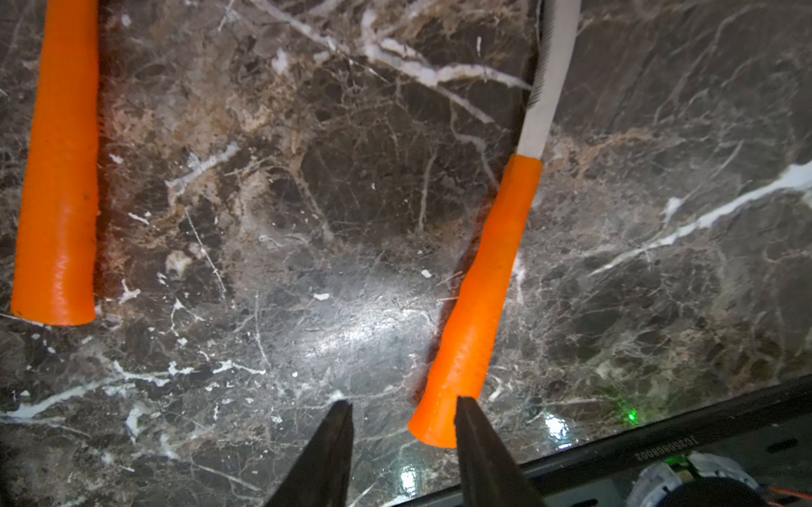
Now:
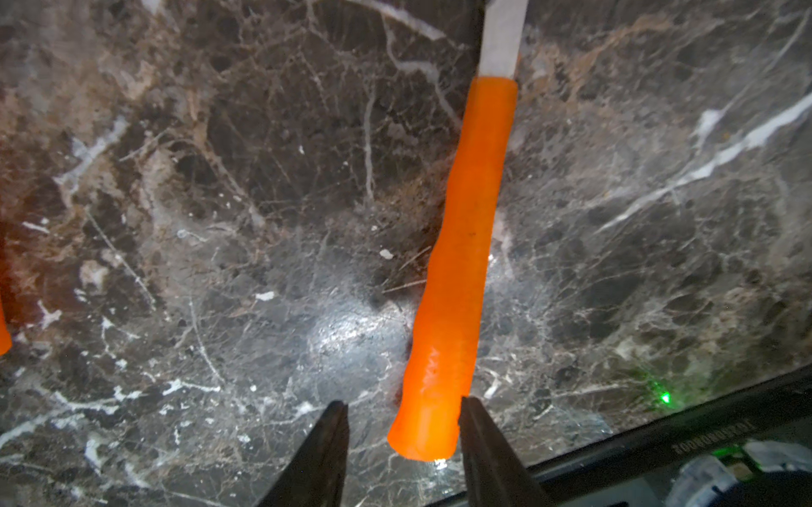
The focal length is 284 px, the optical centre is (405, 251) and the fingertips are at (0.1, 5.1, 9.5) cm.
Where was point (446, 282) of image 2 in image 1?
[473, 302]
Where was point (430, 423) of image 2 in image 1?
[448, 415]
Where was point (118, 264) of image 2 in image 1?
[202, 256]
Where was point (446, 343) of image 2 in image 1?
[469, 350]
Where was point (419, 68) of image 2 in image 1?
[471, 140]
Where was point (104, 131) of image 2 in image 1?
[217, 151]
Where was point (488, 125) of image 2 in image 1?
[519, 190]
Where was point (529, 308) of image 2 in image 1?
[532, 329]
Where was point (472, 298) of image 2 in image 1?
[492, 317]
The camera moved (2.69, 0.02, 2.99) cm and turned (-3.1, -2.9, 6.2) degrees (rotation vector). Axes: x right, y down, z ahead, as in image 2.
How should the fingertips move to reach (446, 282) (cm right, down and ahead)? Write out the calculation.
Match in image 1: (473, 302)
Lens distortion: small
With the camera's turn undone = (473, 302) rotated by (3.1, 2.9, -6.2) degrees = (492, 278)
Disparity in x = 492 - 446 = 46 px
Pixels from centre = 492 - 405 = 87 px
Depth = (focal length × move right - pixels from centre × move ahead) / disparity = (284 × 2.69 - 87 × 2.99) / 46 = (763.96 - 260.13) / 46 = 503.83 / 46 = 11.0 cm
Right of the camera = (x - centre x) × depth / focal length = (446 - 405) × 11.0 / 284 = 1.6 cm
Down from the camera = (y - centre y) × depth / focal length = (282 - 251) × 11.0 / 284 = 1.2 cm
Offset = (right, down, depth) - fingertips = (1.6, 1.2, 11.0) - (0.1, 5.1, 9.5) = (1.5, -3.9, 1.5) cm
Would closing now pinch that exact spot? no
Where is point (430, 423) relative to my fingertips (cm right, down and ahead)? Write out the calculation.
Match in image 1: (448, 415)
Lens distortion: small
With the camera's turn undone = (448, 415) rotated by (3.1, 2.9, -6.2) degrees = (478, 391)
Disparity in x = 478 - 430 = 48 px
Pixels from centre = 478 - 405 = 73 px
Depth = (focal length × move right - pixels from centre × move ahead) / disparity = (284 × 2.69 - 73 × 2.99) / 48 = (763.96 - 218.27) / 48 = 545.69 / 48 = 11.4 cm
Right of the camera ≈ 1.0 cm
Down from the camera ≈ 6.5 cm
Offset = (right, down, depth) - fingertips = (1.0, 6.5, 11.4) - (0.1, 5.1, 9.5) = (0.9, 1.4, 1.9) cm
Would closing now pinch that exact spot? no
